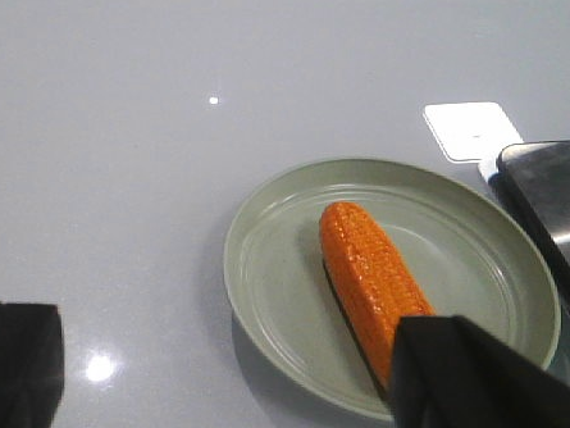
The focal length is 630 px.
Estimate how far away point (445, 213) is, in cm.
43.5
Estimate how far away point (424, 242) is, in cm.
42.2
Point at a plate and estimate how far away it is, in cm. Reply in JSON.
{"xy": [478, 268], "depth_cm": 40.7}
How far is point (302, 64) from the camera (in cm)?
58.1
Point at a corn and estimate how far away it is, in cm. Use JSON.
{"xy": [375, 287], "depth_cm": 35.0}
